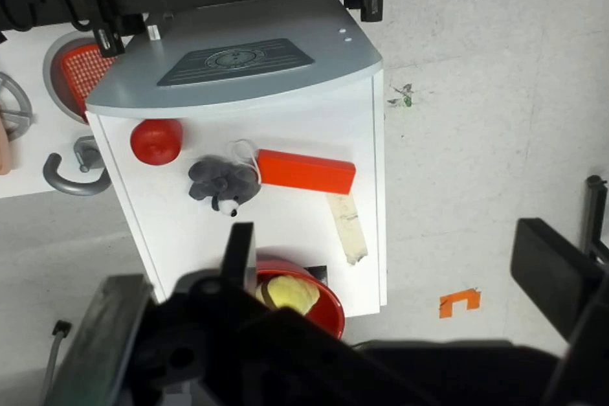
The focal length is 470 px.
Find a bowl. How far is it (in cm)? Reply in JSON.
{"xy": [330, 316], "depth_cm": 49.4}
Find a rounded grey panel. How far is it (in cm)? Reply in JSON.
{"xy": [250, 78], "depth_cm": 39.5}
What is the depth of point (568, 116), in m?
1.355
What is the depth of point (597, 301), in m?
0.102
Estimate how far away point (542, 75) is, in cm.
128.3
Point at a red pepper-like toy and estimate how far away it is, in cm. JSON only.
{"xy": [156, 142], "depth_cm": 37.6}
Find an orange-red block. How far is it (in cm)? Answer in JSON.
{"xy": [307, 172], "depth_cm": 43.3}
